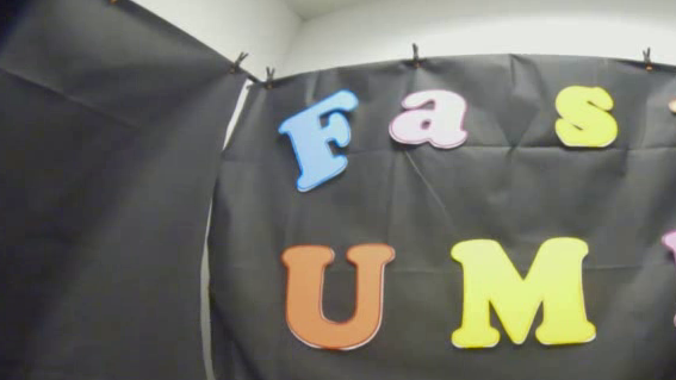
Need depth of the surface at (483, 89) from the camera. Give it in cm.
124.1 cm.
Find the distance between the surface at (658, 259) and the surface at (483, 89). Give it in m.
0.848 m.
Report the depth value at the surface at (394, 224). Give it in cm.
106.3 cm.
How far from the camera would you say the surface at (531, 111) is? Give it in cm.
113.0 cm.
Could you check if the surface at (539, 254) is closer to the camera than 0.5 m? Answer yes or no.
No.
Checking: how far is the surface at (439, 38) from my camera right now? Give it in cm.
192.1 cm.
